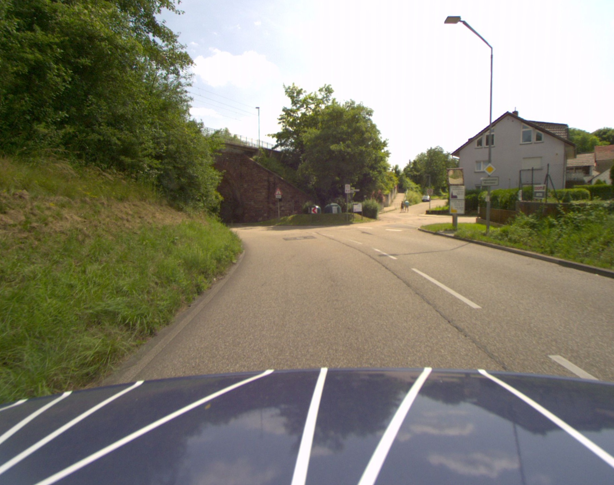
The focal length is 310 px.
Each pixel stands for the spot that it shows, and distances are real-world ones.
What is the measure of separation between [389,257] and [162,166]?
869 centimetres

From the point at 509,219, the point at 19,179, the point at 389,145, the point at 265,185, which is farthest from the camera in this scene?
the point at 389,145

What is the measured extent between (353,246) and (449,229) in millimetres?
6280

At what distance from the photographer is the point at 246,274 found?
855 centimetres

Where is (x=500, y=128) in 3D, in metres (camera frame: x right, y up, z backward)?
(21.73, 12.69, -32.02)

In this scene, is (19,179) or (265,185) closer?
(19,179)

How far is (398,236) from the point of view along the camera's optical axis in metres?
15.5

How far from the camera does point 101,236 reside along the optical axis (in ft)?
19.5

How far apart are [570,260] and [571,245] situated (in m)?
1.46

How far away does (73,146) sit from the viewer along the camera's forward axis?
7.73 metres

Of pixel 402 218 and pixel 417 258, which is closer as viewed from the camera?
pixel 417 258

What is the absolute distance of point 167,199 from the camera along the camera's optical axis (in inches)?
485

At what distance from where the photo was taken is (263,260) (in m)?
11.0

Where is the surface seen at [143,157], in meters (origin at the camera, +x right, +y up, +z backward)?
(-4.95, 2.62, -9.49)

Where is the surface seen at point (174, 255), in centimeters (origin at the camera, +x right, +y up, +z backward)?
(-295, -27, -715)

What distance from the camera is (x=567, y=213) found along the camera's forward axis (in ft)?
30.2

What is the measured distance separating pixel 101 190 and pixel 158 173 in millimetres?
3979

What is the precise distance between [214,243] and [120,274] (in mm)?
5389

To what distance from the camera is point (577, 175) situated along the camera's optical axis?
35.9 meters

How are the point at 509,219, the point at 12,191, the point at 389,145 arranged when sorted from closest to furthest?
the point at 12,191
the point at 509,219
the point at 389,145

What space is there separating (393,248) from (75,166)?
10.0 metres

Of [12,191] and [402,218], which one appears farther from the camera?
[402,218]

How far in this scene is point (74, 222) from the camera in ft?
19.2
